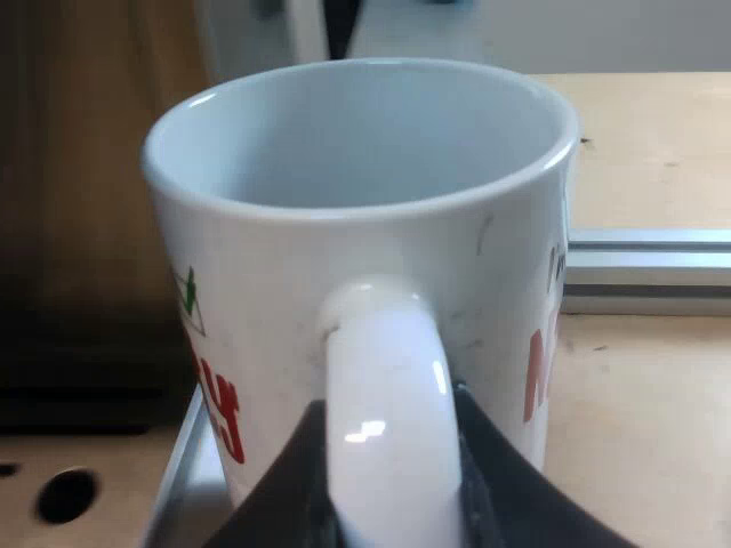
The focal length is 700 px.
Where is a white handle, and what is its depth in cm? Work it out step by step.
Position in the image: (394, 473)
Opposite edges: (326, 416), (453, 412)
Size in pixels = √((453 - 326)² + (416 - 412)²) = 127 px
Physical size ≈ 1.7 cm
Depth = focal length · physical size / size in pixels = 700 · 1.7 / 127 = 9.4 cm
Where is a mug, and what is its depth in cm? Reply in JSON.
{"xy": [361, 214], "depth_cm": 10.6}
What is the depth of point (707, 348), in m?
0.32
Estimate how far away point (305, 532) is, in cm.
7.0
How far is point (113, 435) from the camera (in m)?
0.23
